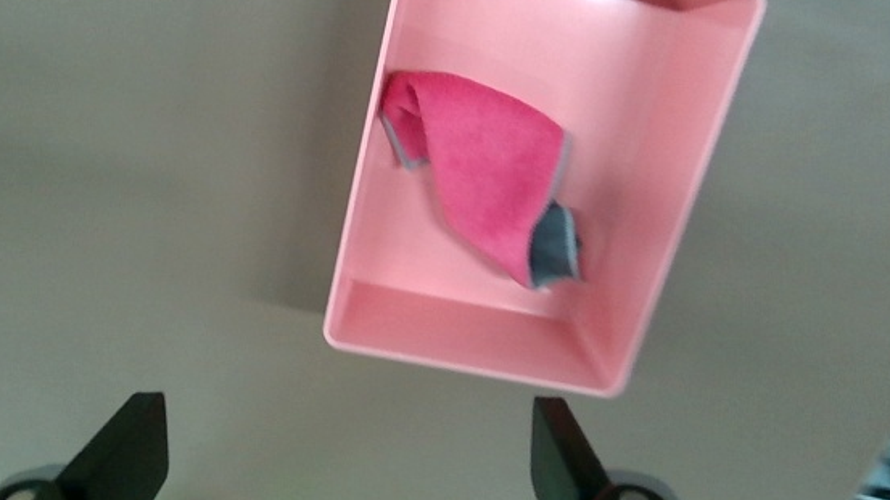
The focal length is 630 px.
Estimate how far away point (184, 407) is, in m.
0.613
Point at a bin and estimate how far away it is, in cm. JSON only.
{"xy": [679, 127], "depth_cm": 47.5}
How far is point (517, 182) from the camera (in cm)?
50.8
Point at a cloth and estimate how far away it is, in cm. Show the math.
Position in the image: (482, 180)
Opposite edges: (445, 224), (535, 109)
Size in pixels = √((535 − 445)² + (224 − 109)²) = 146 px
True size ≈ 12.0 cm
Distance = focal length × true size ÷ size in pixels = 630 × 12.0 ÷ 146 = 51.8 cm
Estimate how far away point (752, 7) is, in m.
0.411
